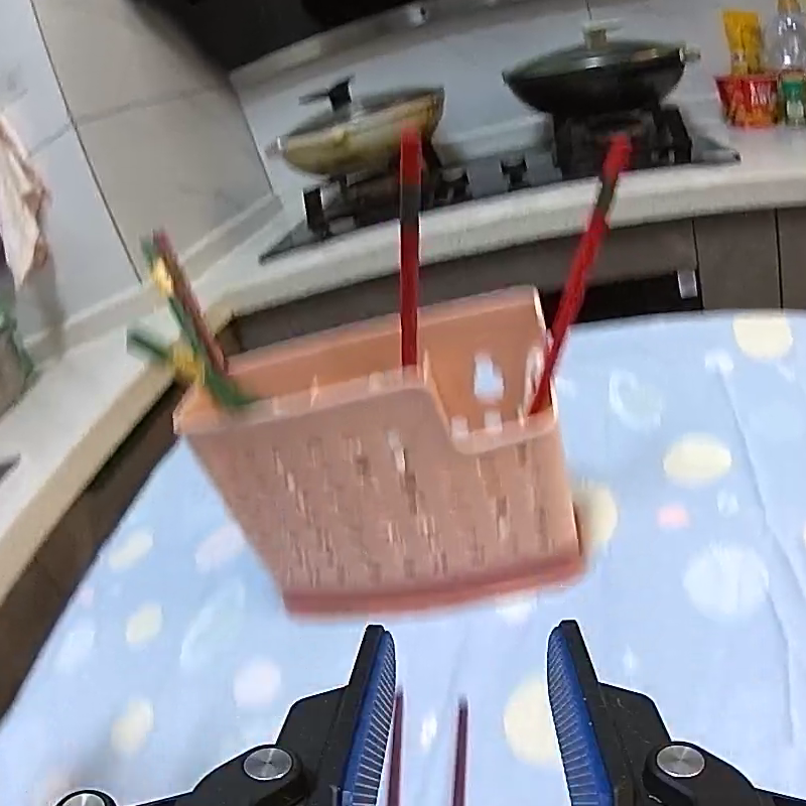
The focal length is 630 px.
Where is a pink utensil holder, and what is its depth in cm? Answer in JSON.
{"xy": [373, 484], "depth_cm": 29.6}
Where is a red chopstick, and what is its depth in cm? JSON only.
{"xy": [619, 147], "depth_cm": 25.5}
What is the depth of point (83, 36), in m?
0.663
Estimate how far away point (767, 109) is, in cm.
91.7
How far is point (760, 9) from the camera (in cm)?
90.5
